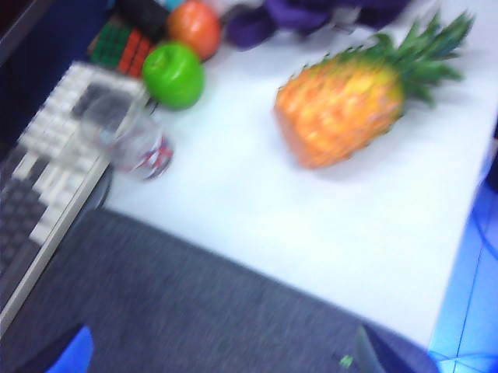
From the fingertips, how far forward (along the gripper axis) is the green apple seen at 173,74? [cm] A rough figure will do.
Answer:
Around 39 cm
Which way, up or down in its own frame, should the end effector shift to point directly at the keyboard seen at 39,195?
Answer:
Down
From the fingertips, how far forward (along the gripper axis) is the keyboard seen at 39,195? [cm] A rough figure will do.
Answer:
Around 32 cm
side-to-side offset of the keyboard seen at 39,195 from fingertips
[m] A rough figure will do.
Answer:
0.26 m to the left
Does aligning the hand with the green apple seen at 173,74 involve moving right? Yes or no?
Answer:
No
